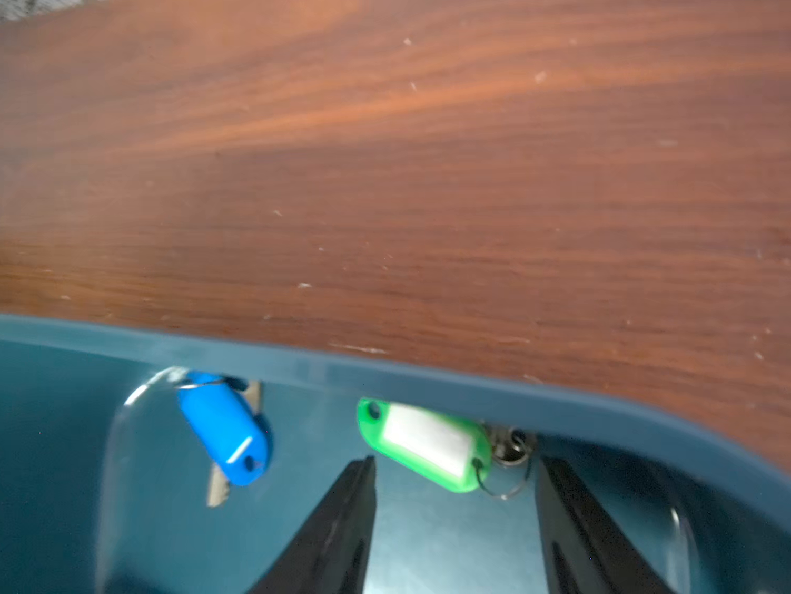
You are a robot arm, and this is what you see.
In this photo, which way should my eyes move to go from the blue-tagged key at pixel (216, 410) to the green tag at pixel (437, 443), left or right? Answer in JSON. -> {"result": "right"}
When the green tag at pixel (437, 443) and the blue-tagged key at pixel (216, 410) are slid together sideways, which edge of the blue-tagged key at pixel (216, 410) makes contact, left or right? Answer in JSON. -> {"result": "right"}
